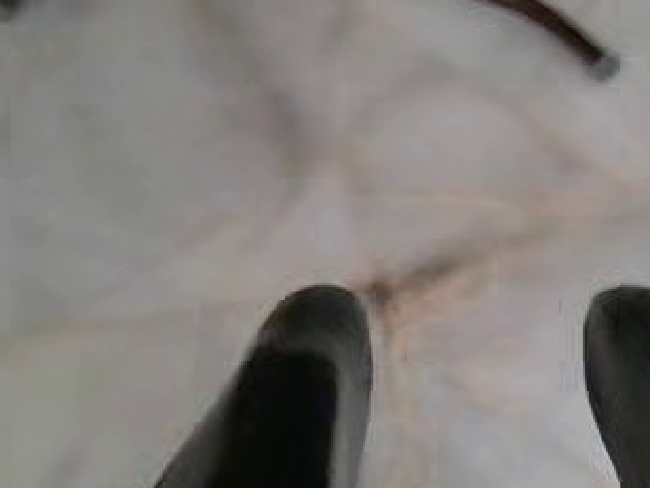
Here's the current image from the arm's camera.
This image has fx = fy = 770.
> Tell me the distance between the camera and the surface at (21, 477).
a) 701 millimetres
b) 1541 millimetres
a)
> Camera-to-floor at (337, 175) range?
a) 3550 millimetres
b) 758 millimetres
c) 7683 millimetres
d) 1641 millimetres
b)
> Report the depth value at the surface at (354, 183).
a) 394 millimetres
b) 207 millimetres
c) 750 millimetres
c)
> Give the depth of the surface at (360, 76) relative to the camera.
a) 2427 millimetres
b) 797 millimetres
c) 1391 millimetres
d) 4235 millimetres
b)
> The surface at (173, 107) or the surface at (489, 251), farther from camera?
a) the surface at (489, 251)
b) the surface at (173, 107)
b)
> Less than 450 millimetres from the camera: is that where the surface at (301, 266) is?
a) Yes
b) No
b)
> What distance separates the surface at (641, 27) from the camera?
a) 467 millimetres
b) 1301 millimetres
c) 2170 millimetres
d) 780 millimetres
d)
